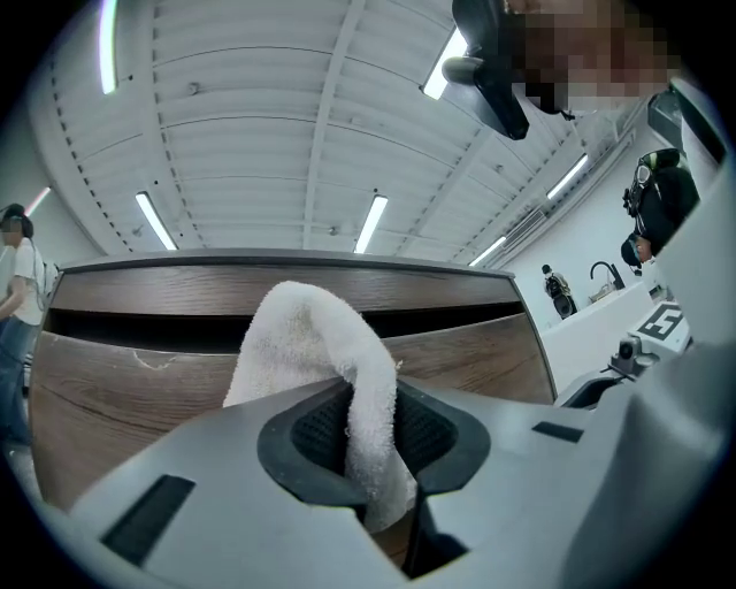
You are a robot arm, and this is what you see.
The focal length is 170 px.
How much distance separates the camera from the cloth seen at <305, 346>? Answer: Roughly 9 cm from the viewpoint.
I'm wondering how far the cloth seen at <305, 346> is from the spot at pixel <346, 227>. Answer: Straight line: 270 cm.
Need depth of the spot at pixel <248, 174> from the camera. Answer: The camera is 169 cm from the spot at pixel <248, 174>.
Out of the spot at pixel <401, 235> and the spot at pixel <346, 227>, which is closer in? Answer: The spot at pixel <346, 227>, by the look of it.
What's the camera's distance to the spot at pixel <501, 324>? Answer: 23 cm or so.
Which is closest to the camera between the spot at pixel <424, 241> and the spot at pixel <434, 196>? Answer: The spot at pixel <434, 196> is closer to the camera.
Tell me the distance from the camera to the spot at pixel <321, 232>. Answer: Roughly 292 cm from the viewpoint.
